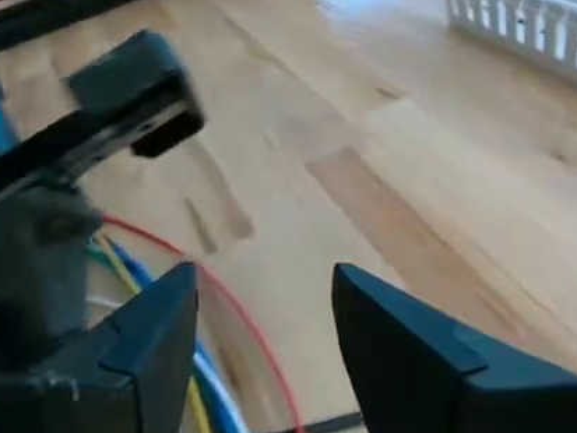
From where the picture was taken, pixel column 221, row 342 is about 0.20 meters away.
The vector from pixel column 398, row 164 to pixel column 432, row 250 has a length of 0.06 meters.
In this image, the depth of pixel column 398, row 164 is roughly 0.26 meters.
